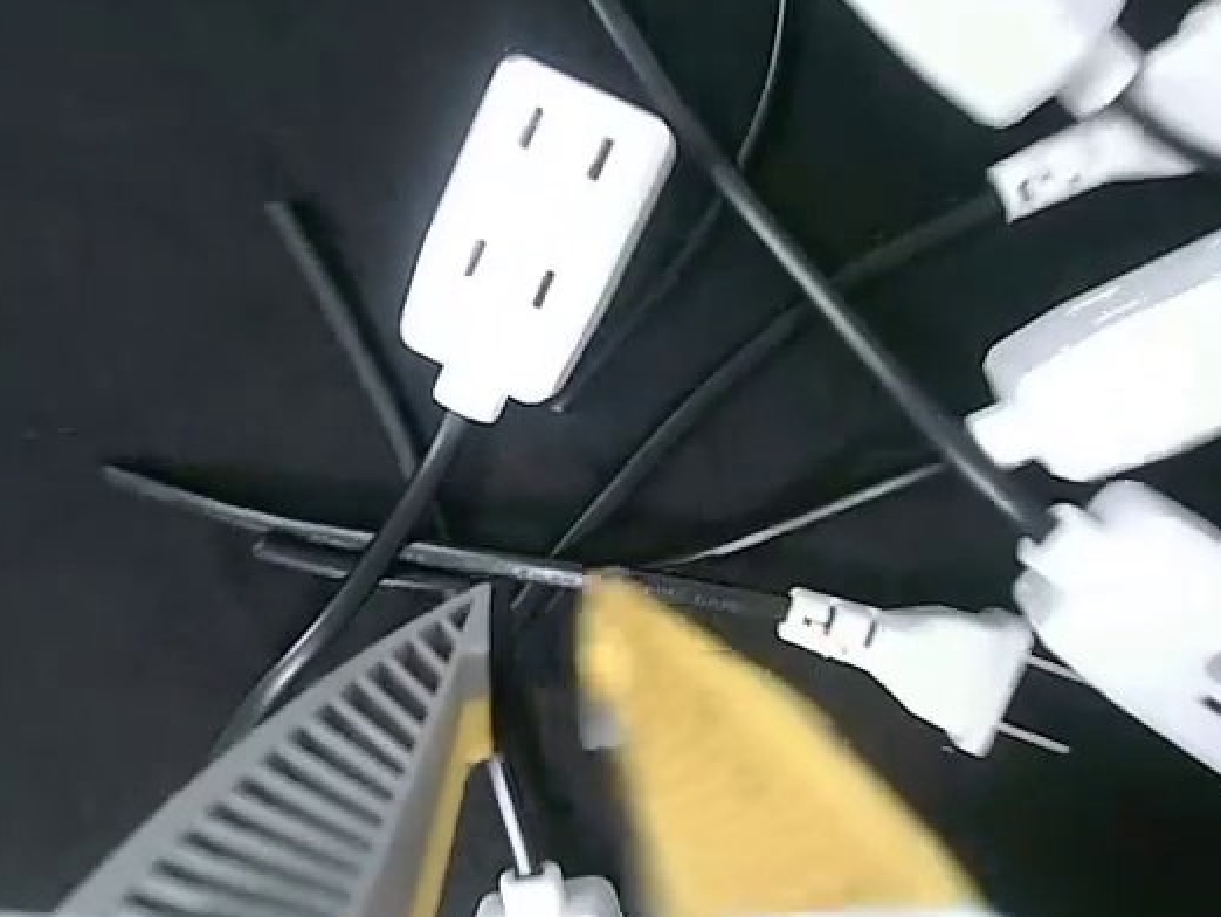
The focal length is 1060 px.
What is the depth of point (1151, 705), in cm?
16.1
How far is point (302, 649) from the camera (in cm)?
19.3
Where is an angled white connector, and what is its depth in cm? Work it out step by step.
Pixel: (1198, 345)
Opposite edges: (1132, 272), (1190, 445)
Size in the image = √((1190 − 1132)² + (445 − 272)²) = 182 px
True size ≈ 2.8 cm
Depth = focal length × true size / size in the image = 1060 × 2.8 / 182 = 16.3 cm
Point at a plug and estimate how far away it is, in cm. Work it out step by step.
Pixel: (564, 164)
Opposite edges: (453, 410), (595, 90)
Size in the image = √((595 − 453)² + (410 − 90)²) = 350 px
True size ≈ 5.5 cm
Depth = focal length × true size / size in the image = 1060 × 5.5 / 350 = 16.7 cm
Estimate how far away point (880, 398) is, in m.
0.177
